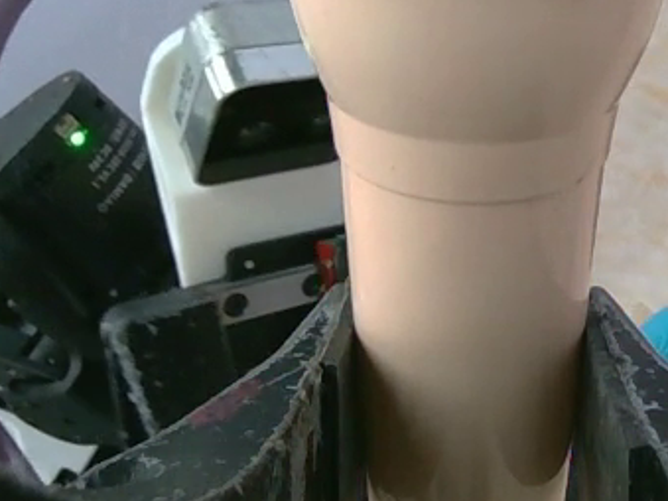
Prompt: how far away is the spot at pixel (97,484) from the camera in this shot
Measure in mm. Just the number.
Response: 78

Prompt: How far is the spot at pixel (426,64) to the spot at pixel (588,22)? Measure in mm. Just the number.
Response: 17

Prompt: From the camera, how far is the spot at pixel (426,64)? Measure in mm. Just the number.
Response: 85

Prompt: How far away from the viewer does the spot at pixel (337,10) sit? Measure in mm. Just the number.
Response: 87

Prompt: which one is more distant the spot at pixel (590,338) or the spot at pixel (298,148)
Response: spot at pixel (298,148)

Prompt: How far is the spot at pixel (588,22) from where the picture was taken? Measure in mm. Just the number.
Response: 82

